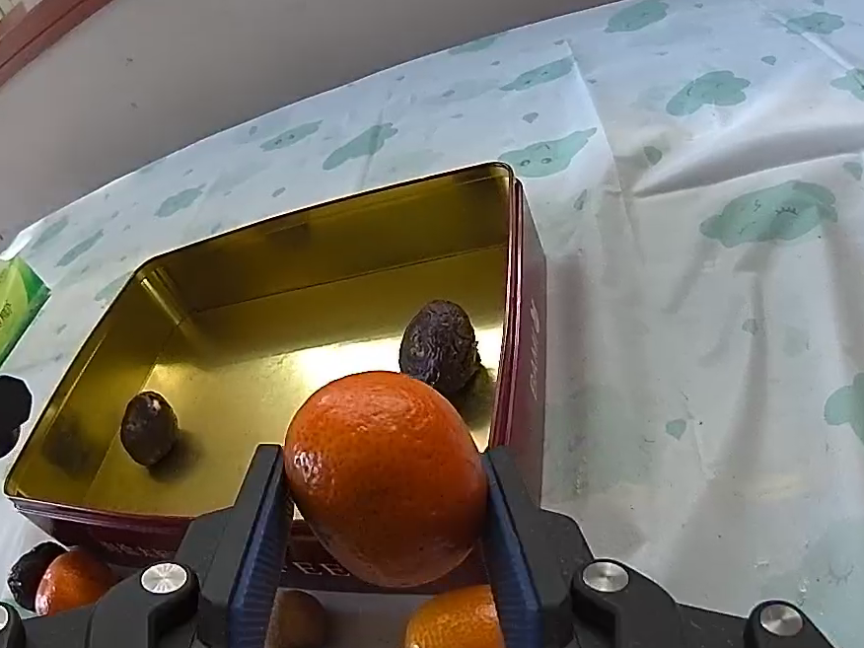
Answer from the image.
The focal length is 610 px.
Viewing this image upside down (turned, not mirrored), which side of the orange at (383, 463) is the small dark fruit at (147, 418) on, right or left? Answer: Right.
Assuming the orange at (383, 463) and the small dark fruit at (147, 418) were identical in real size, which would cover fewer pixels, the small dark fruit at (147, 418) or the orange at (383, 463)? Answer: The small dark fruit.
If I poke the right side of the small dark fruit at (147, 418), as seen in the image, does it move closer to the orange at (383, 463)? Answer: No.
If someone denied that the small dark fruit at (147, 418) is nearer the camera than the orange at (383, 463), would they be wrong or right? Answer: Right.
